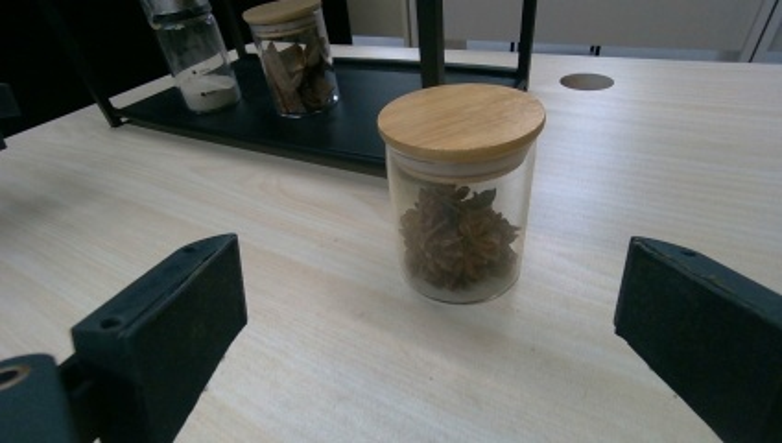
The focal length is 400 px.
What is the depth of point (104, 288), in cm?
23.0
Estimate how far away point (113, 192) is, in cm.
31.8
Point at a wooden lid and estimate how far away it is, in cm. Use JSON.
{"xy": [458, 124], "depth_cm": 15.6}
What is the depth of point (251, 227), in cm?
26.1
